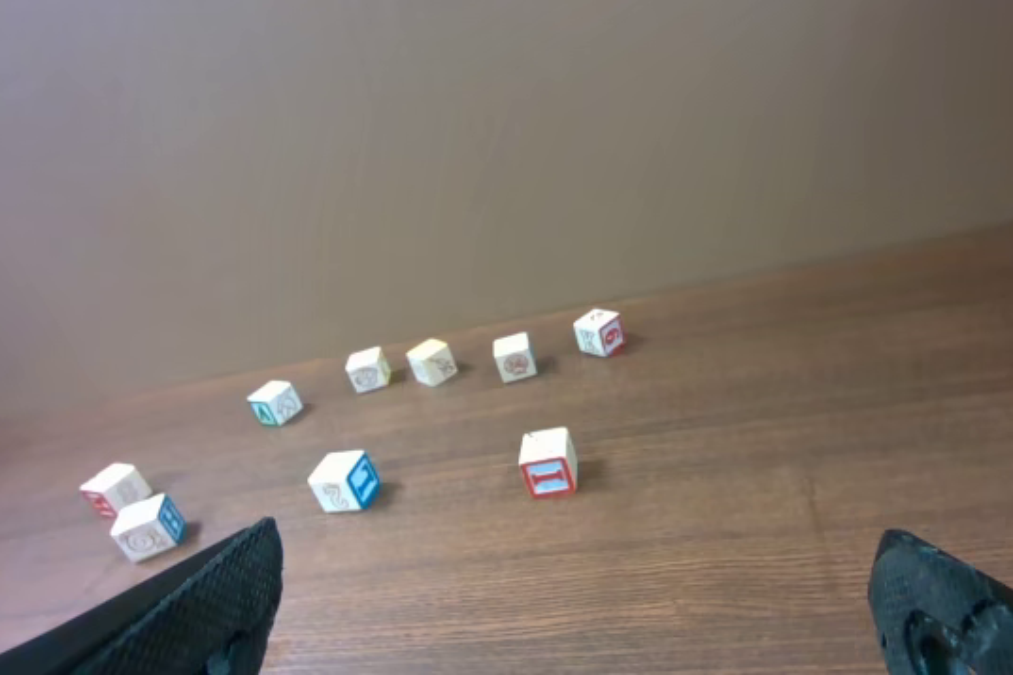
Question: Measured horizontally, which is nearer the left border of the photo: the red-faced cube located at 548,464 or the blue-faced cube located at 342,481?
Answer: The blue-faced cube

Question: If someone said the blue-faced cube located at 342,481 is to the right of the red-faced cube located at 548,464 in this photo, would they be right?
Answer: No

